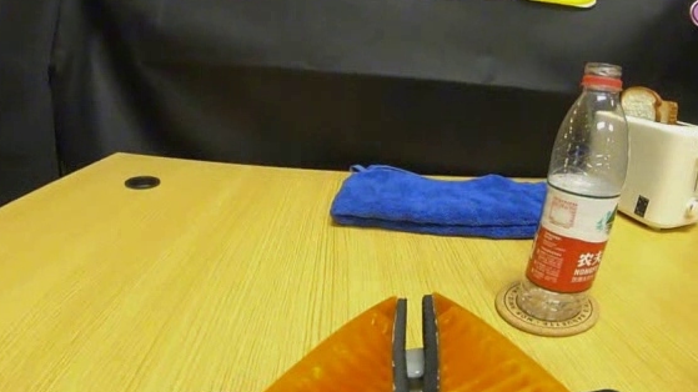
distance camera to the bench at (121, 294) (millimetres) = 278
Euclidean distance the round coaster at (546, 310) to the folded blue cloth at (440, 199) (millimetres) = 219
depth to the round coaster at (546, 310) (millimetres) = 263
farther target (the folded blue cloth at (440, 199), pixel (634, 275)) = folded blue cloth at (440, 199)
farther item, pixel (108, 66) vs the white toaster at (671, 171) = pixel (108, 66)
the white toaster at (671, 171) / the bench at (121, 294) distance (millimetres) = 593
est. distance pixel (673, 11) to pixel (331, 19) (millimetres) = 609
